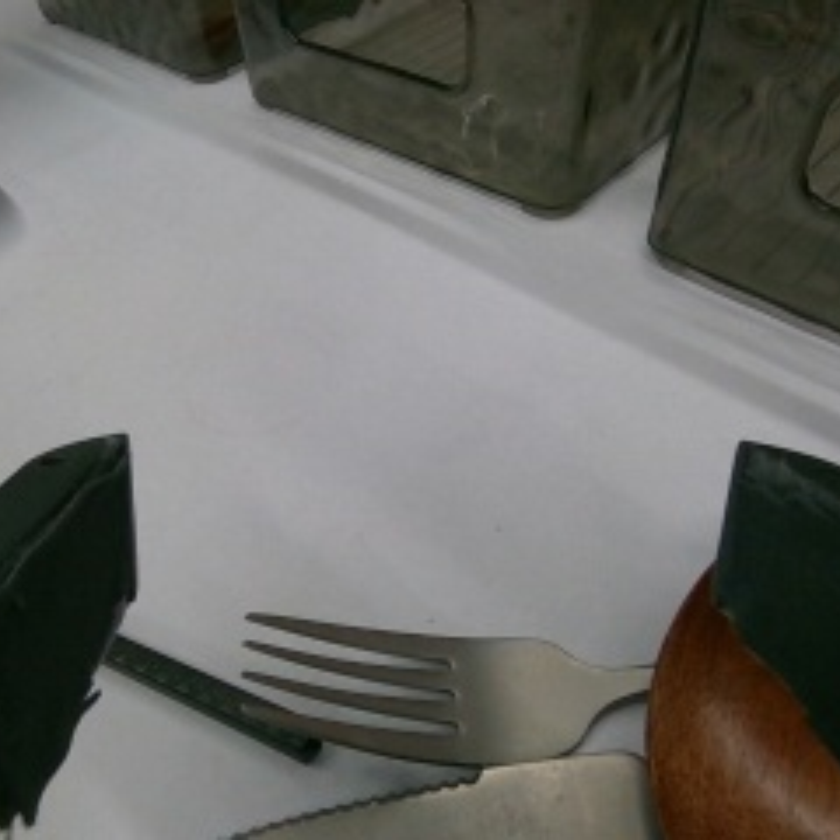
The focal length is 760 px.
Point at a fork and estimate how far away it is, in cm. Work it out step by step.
Position in the image: (505, 698)
Opposite edges: (437, 760), (449, 638)
Apparent size = √((449 - 437)² + (760 - 638)²) = 123 px
Physical size ≈ 2.2 cm
Distance from the camera = focal length × physical size / apparent size = 760 × 2.2 / 123 = 13.6 cm
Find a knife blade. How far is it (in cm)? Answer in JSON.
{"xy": [568, 796], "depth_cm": 12.3}
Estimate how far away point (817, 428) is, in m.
0.168
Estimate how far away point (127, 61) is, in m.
0.351
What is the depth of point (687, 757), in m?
0.111
